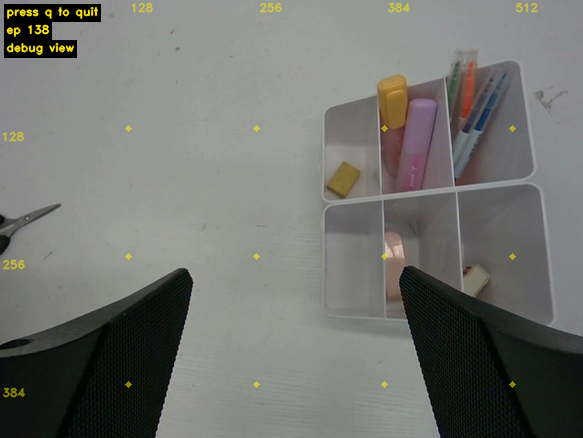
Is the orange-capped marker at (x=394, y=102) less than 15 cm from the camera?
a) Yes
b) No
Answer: b
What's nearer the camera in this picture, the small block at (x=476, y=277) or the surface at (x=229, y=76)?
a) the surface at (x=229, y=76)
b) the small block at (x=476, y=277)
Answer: b
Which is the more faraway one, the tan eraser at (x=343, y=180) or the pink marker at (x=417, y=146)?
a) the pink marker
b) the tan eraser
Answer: b
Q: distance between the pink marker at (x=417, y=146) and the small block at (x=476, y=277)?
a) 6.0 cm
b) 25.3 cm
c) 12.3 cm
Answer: c
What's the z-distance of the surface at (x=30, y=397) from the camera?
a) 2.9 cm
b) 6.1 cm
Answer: b
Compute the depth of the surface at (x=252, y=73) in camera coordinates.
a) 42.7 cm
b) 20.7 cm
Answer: a
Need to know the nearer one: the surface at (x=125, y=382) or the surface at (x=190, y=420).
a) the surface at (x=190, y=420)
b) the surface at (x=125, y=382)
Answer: b
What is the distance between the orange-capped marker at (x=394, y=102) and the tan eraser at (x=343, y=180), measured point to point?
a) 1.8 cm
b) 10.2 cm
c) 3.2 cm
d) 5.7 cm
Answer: b
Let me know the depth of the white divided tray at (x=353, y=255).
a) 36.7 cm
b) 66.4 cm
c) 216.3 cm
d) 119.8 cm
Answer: a
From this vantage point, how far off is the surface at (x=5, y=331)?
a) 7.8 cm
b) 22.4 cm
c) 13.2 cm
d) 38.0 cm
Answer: d
